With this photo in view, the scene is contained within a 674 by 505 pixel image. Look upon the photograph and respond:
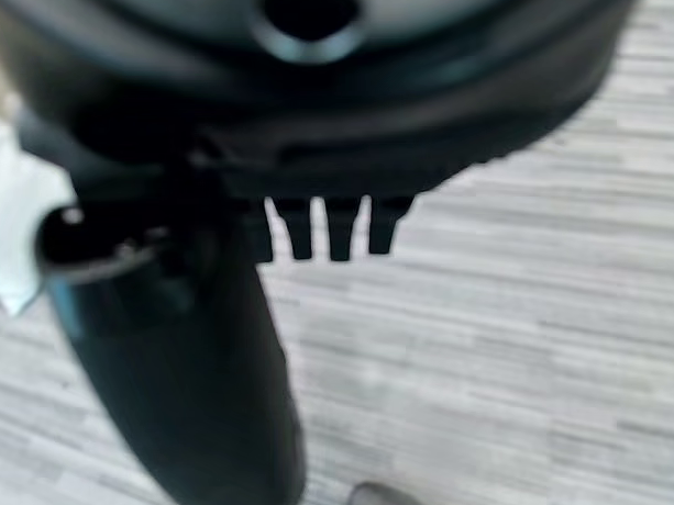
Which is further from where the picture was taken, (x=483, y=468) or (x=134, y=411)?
(x=483, y=468)

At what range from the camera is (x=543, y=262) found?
0.61 m

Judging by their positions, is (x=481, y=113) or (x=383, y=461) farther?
(x=383, y=461)

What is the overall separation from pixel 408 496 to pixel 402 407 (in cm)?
12.5

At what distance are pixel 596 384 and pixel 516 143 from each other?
0.63m

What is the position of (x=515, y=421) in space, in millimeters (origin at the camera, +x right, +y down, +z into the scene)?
(279, 265, 518)

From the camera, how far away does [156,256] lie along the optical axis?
63 millimetres

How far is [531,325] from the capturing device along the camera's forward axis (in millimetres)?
572

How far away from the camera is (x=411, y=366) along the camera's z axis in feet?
1.90

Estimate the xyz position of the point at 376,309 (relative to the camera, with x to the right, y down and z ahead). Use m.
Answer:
(0.075, 0.109, 0.633)

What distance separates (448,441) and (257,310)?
0.56 m

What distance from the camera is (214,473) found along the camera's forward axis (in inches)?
3.55

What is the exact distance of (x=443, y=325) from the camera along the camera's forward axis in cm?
59.9

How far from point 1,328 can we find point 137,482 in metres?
0.55

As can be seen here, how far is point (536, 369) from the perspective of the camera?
0.54 meters

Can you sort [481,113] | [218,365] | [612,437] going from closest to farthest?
1. [481,113]
2. [218,365]
3. [612,437]

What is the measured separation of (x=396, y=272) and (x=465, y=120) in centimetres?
60.9

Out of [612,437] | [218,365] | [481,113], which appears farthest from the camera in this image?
[612,437]

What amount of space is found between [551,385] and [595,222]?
0.32 meters

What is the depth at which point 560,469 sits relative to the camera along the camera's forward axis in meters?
0.48

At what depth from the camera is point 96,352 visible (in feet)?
0.21

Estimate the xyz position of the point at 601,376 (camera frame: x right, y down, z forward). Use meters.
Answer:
(0.417, 0.195, 0.522)

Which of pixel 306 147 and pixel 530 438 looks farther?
pixel 530 438
